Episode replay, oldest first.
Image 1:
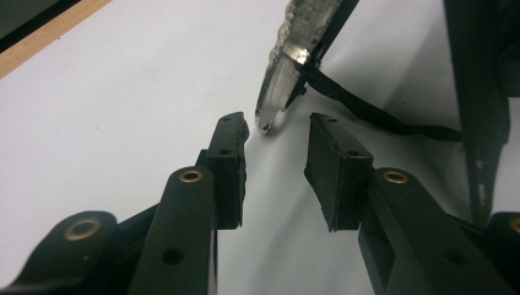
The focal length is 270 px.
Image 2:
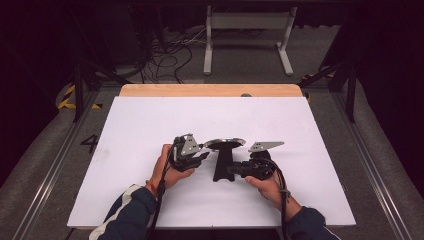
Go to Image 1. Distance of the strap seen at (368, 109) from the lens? 0.165 meters
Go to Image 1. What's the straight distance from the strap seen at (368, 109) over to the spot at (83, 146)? 0.194 meters
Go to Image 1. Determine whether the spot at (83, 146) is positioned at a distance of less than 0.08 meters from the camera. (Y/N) N
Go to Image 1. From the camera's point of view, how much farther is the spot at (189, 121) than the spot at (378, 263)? 0.110 meters
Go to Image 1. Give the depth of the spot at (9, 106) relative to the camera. 0.227 meters
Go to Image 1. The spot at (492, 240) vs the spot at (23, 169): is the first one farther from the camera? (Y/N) N
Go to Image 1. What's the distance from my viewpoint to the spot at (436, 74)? 0.172 meters
